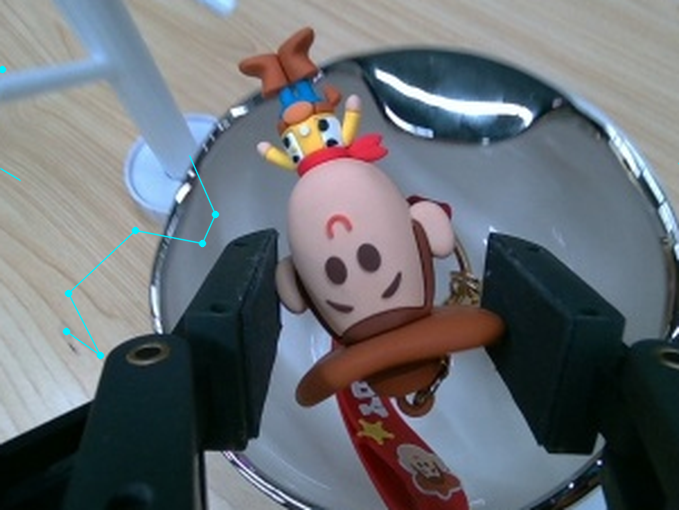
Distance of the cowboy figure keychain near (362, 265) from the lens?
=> It's roughly 0.092 m from the lens.
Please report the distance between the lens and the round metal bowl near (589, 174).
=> I'd say 0.122 m.
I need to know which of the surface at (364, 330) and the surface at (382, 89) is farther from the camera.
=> It's the surface at (382, 89).
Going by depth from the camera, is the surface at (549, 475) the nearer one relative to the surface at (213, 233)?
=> yes
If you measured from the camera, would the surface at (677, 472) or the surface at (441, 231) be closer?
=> The surface at (677, 472) is closer.
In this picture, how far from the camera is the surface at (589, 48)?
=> The camera is 0.263 m from the surface at (589, 48).
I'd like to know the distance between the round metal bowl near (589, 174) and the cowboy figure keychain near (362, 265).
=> 0.069 m or so.
